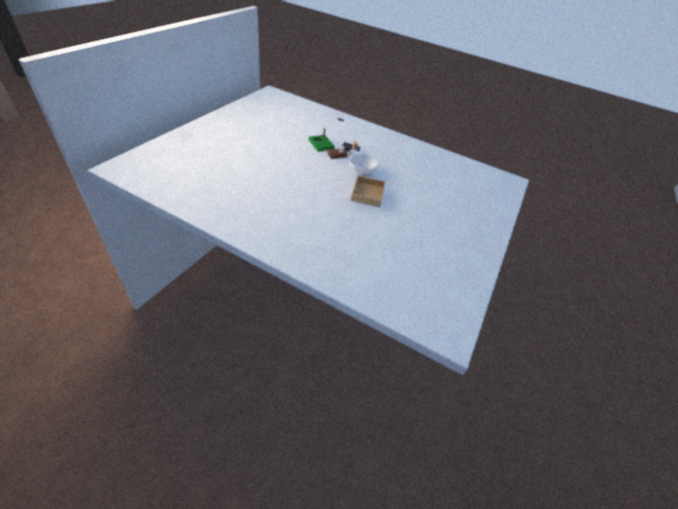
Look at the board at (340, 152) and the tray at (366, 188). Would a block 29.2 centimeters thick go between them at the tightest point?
no
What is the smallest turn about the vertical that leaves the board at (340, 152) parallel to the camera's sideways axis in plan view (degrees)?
21
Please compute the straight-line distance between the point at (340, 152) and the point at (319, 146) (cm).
8.0
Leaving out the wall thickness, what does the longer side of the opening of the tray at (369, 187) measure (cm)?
10.1
